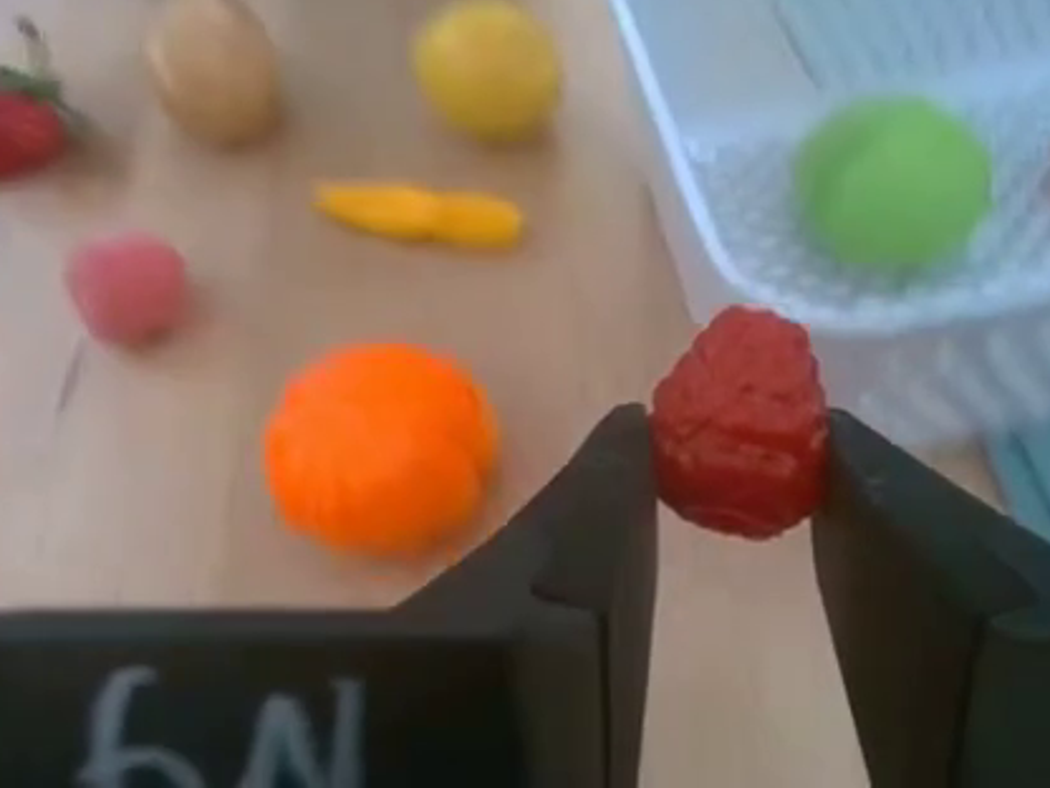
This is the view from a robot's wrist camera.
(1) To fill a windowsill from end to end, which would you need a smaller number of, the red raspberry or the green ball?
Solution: the green ball
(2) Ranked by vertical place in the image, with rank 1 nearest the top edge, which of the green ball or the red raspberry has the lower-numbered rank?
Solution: the green ball
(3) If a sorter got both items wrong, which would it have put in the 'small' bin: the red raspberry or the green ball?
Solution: the green ball
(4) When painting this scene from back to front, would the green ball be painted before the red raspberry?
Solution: yes
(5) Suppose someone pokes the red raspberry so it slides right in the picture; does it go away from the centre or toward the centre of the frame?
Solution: away from the centre
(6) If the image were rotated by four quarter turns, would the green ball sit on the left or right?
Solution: right
